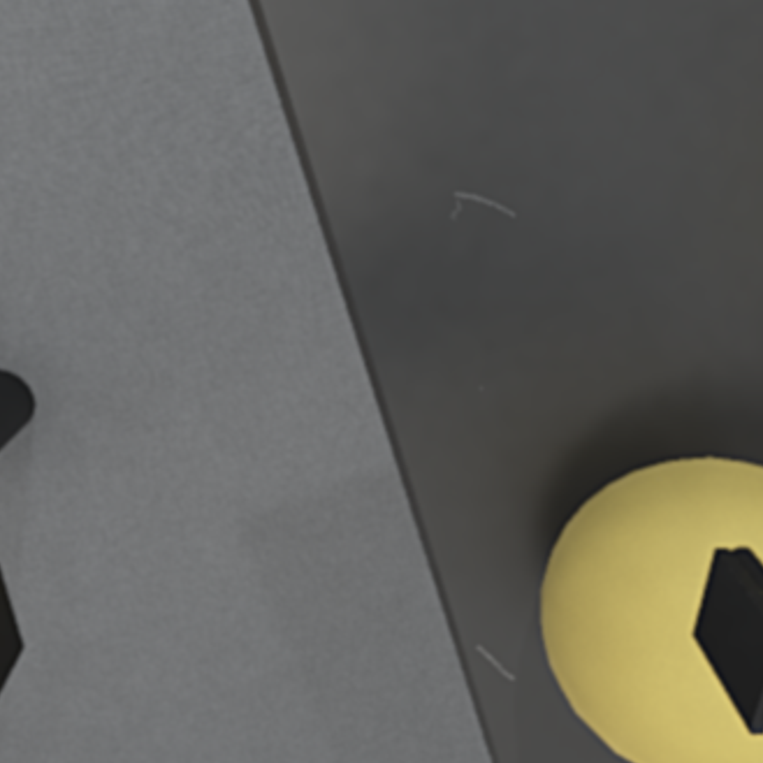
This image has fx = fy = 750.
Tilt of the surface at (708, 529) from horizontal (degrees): 64°
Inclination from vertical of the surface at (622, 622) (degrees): 27°
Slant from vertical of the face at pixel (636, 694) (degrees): 40°
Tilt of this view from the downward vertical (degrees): 17°
